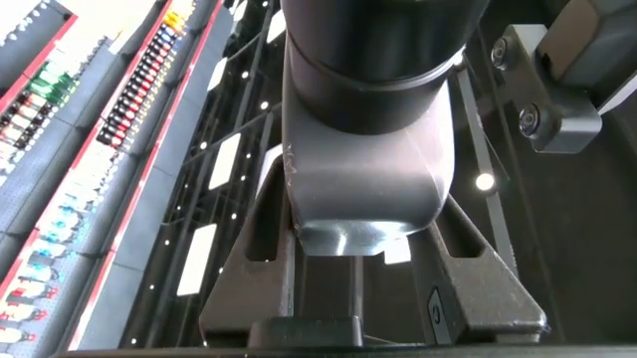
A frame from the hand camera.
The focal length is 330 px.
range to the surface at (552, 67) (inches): 7.8
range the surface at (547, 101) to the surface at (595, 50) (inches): 1.3
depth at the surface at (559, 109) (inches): 7.2
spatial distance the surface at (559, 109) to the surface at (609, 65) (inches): 1.4
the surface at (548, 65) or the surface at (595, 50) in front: surface at (595, 50)
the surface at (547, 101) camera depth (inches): 7.4
